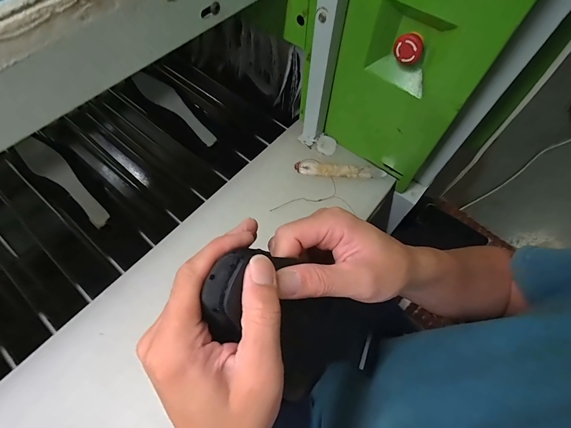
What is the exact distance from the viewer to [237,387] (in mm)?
166

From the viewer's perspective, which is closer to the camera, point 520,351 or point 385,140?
point 520,351

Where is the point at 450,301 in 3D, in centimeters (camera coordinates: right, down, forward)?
(18.1, 9.6, 32.7)

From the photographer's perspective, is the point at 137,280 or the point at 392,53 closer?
the point at 392,53

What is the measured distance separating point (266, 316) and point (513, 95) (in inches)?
19.18

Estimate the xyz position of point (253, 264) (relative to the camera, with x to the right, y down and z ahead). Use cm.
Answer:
(-2.0, 3.2, 18.8)

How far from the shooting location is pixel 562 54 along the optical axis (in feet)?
1.239

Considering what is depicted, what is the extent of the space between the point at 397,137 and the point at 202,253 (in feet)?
1.345

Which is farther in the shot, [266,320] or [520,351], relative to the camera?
[520,351]

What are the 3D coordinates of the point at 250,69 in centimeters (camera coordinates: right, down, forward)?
(-7.6, -31.4, 64.6)

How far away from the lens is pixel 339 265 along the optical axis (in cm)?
22.8

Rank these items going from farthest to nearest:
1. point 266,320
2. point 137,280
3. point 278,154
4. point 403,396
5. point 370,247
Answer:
point 278,154 → point 137,280 → point 403,396 → point 370,247 → point 266,320

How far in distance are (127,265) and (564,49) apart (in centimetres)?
71.2

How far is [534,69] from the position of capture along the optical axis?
383 mm

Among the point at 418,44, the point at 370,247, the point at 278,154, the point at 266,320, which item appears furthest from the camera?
the point at 278,154

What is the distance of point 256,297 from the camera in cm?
17.5

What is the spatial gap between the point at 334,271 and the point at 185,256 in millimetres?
376

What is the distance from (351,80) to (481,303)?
35.0cm

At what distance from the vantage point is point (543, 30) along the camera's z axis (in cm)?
31.7

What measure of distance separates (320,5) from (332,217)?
1.057ft

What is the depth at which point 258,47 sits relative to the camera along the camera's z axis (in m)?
0.595

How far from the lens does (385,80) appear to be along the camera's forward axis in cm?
43.5

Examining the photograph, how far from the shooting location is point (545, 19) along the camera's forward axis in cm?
30.5
